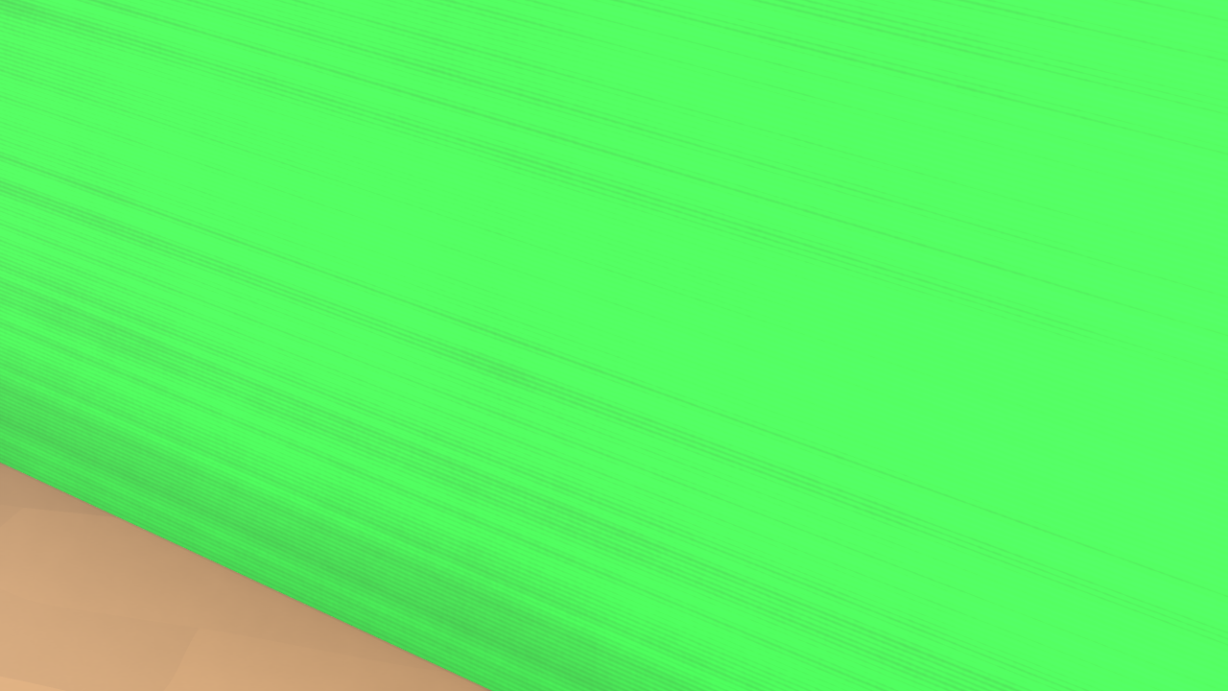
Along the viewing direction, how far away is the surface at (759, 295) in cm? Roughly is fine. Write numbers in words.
thirty-six centimetres

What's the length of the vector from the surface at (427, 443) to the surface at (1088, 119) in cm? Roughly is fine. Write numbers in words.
twelve centimetres

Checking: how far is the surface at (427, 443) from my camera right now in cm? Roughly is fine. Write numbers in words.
forty-one centimetres

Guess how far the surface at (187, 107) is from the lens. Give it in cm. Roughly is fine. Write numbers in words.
forty-three centimetres

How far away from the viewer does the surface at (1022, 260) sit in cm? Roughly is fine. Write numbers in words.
thirty-three centimetres

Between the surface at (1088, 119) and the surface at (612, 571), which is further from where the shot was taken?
the surface at (612, 571)

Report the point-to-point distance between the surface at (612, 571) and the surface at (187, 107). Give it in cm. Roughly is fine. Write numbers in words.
nine centimetres

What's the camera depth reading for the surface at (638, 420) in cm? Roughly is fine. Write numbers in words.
thirty-eight centimetres

